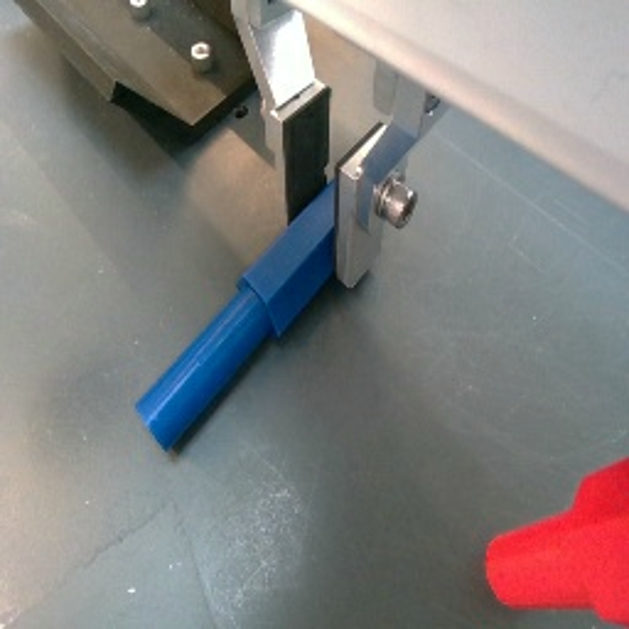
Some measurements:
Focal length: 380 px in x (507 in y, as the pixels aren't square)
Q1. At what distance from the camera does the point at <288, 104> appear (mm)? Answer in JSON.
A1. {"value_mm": 136}

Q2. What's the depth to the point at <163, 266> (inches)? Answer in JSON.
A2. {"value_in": 6.0}

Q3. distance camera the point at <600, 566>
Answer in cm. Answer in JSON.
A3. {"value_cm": 6.9}

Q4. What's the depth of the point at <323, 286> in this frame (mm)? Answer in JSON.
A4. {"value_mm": 151}

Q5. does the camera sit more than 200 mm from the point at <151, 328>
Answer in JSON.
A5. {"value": false}

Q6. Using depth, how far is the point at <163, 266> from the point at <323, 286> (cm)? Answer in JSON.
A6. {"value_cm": 6.4}

